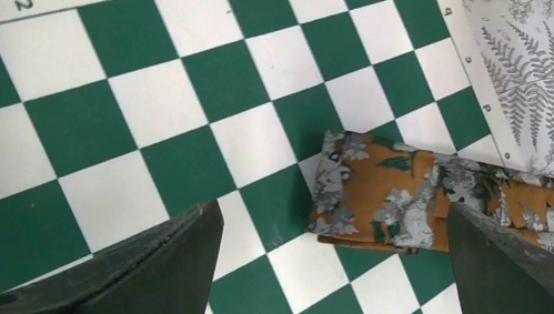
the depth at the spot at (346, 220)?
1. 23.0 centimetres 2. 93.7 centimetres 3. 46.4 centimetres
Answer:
1.
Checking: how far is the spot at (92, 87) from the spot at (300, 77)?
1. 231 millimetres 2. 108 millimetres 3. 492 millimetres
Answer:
2.
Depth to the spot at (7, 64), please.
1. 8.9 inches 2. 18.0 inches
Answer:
1.
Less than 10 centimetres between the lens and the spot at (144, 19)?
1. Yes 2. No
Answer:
2.
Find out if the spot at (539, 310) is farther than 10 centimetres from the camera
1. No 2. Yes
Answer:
1.
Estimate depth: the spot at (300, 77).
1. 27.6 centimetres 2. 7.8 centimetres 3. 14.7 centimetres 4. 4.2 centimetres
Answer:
1.
